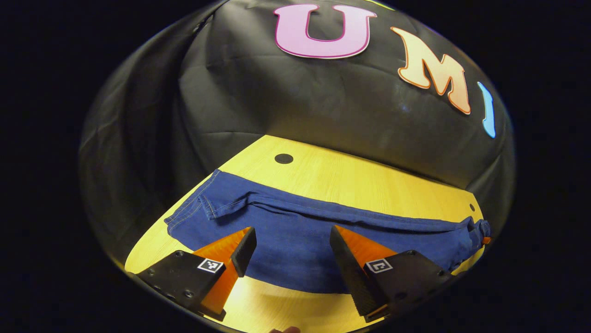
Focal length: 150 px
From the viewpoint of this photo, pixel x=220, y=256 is 76 mm away.
